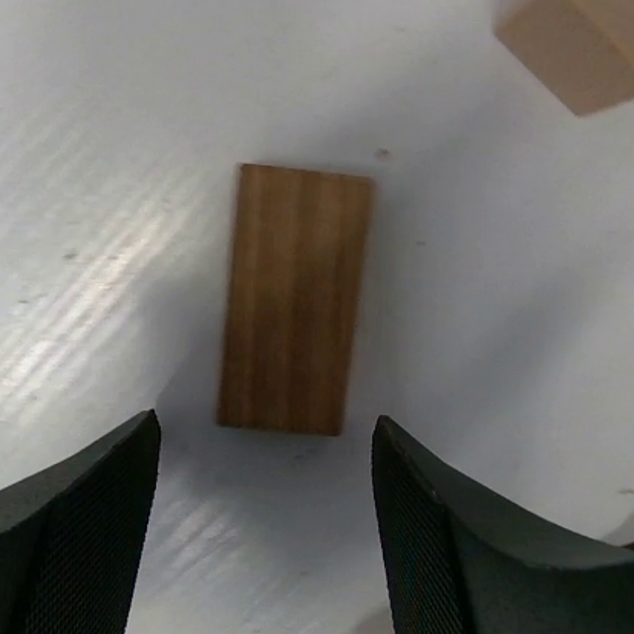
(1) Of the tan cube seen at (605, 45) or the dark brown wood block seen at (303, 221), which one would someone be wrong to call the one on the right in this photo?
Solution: the dark brown wood block
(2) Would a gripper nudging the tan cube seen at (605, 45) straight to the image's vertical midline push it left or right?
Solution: left
